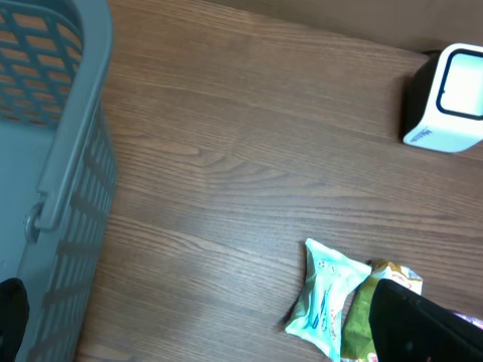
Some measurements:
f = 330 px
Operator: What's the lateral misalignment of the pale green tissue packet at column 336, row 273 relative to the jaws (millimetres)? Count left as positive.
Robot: -178
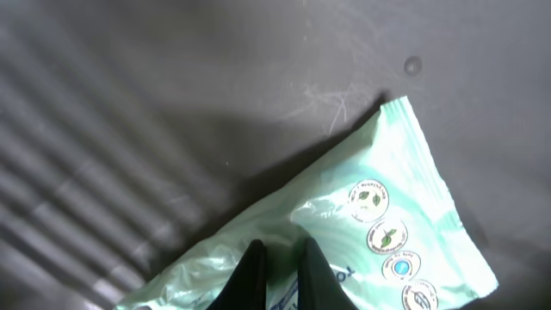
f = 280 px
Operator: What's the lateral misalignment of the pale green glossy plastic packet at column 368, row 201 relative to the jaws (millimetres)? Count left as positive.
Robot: -33
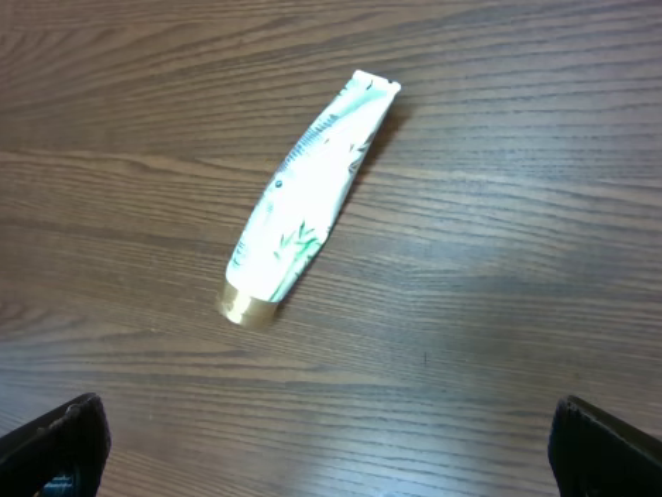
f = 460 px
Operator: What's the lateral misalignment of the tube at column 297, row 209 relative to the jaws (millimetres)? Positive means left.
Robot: 23
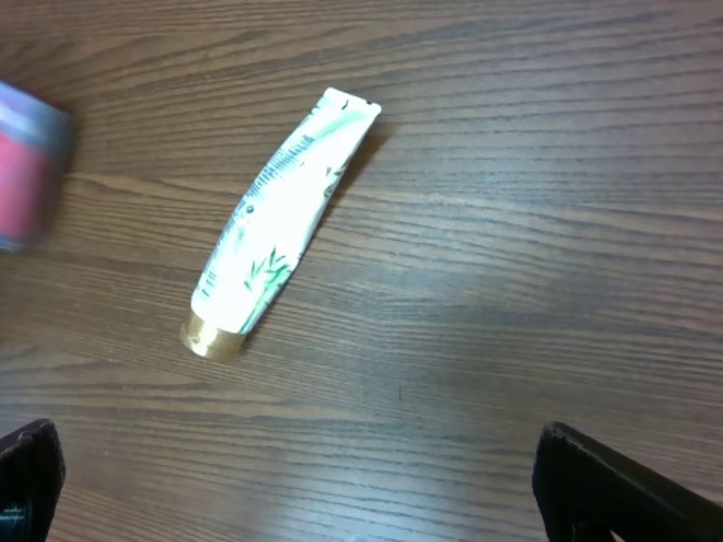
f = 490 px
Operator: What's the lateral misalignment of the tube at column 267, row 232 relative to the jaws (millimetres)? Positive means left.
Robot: 21
